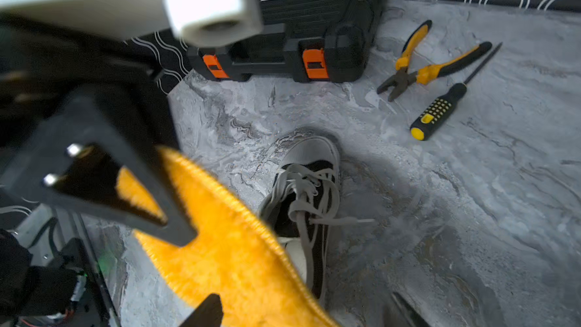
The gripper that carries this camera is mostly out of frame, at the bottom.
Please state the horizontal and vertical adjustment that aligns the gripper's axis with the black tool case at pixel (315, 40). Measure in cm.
That's 1.3 cm right and 11.7 cm up.

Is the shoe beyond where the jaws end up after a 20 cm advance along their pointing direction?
no

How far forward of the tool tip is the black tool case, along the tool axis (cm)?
I'd say 32.9 cm.

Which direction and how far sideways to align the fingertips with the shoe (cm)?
Estimate: 0.6 cm left.

